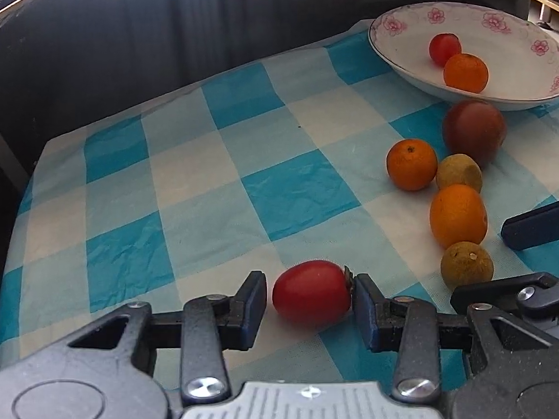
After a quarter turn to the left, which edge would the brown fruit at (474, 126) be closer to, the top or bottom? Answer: top
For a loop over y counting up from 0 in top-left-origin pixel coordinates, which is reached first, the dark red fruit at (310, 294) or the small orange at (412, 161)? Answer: the small orange
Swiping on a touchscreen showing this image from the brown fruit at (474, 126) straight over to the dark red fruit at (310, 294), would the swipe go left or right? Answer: left
